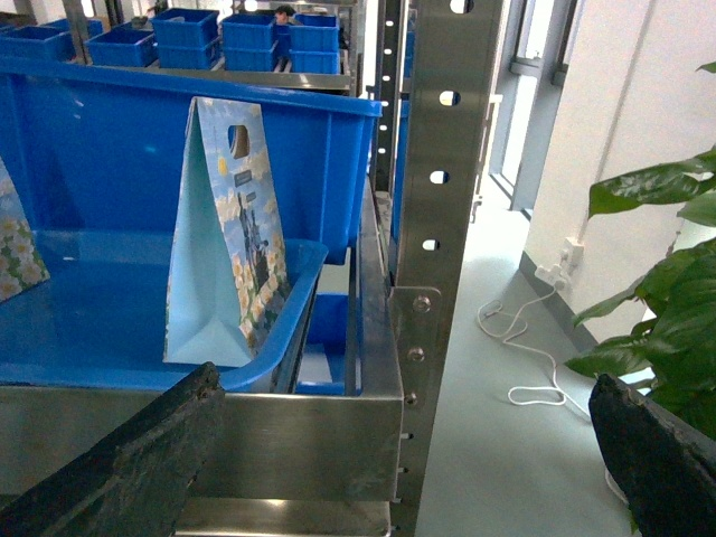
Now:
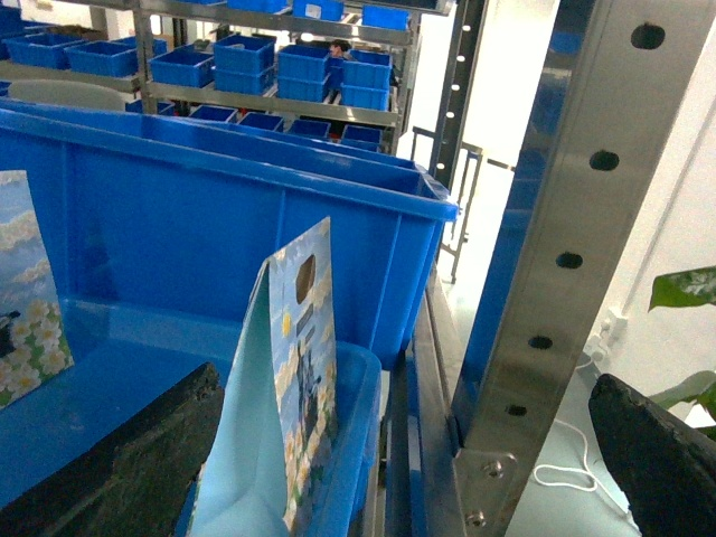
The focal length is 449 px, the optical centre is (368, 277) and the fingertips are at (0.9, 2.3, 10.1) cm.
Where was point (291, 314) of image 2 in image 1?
[227, 161]
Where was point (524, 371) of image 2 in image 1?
[431, 206]
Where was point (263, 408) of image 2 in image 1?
[214, 243]
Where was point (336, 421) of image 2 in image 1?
[288, 286]
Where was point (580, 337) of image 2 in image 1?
[471, 169]
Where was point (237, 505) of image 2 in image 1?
[204, 331]
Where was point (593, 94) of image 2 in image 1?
out of view
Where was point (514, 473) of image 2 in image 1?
[440, 306]
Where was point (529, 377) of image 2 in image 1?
[437, 211]
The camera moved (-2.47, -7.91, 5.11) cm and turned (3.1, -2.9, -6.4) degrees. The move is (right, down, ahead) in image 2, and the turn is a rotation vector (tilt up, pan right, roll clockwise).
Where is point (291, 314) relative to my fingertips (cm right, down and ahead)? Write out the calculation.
Match in image 1: (227, 161)
Lens distortion: small
Without the rotation = (227, 161) rotated by (-3.1, 2.9, 6.4) degrees = (265, 175)
Shift in y = 175 − 314 = -139 px
Pixels from centre = 175 − 277 = -102 px
Depth = (focal length × move down − pixels from centre × move ahead) ÷ shift = (449 × (-7.91) − (-102) × 5.11) ÷ (-139) = (-3551.59 − (-521.22)) ÷ (-139) = -3030.37 ÷ (-139) = 21.8 cm
Right of the camera = (x − centre x) × depth ÷ focal length = (291 − 368) × 21.8 ÷ 449 = -3.7 cm
Down from the camera = (y − centre y) × depth ÷ focal length = (314 − 277) × 21.8 ÷ 449 = 1.8 cm
From the fingertips = (right, down, depth) − fingertips = (-3.7, 1.8, 21.8) − (0.9, 2.3, 10.1) = (-4.6, -0.5, 11.7) cm
Would the fingertips close on that exact spot? no
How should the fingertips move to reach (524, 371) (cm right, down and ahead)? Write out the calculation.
Match in image 1: (431, 206)
Lens distortion: small
Without the rotation = (431, 206) rotated by (-3.1, 2.9, 6.4) degrees = (460, 239)
Shift in y = 239 − 371 = -132 px
Pixels from centre = 239 − 277 = -38 px
Depth = (focal length × move down − pixels from centre × move ahead) ÷ shift = (449 × (-7.91) − (-38) × 5.11) ÷ (-132) = (-3551.59 − (-194.18)) ÷ (-132) = -3357.41 ÷ (-132) = 25.4 cm
Right of the camera = (x − centre x) × depth ÷ focal length = (524 − 368) × 25.4 ÷ 449 = 8.8 cm
Down from the camera = (y − centre y) × depth ÷ focal length = (371 − 277) × 25.4 ÷ 449 = 5.3 cm
From the fingertips = (right, down, depth) − fingertips = (8.8, 5.3, 25.4) − (0.9, 2.3, 10.1) = (7.9, 3.0, 15.3) cm
Would the fingertips close on that exact spot? no
